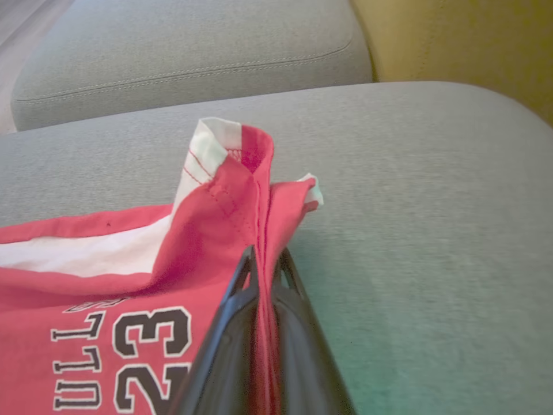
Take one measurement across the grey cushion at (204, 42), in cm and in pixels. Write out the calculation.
Physical size ≈ 51.5 cm
Opposite edges: (23, 68), (357, 22)
Size in pixels = √((357 - 23)² + (68 - 22)²) = 337 px
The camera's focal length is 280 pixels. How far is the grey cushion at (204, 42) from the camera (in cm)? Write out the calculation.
Distance = focal length × physical size / size in pixels = 280 × 51.5 / 337 = 42.8 cm
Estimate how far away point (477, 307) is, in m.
0.140
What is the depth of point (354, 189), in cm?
18.8
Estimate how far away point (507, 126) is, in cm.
21.6
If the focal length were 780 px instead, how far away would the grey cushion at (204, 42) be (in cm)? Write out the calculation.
Distance = focal length × physical size / size in pixels = 780 × 51.5 / 337 = 119.2 cm
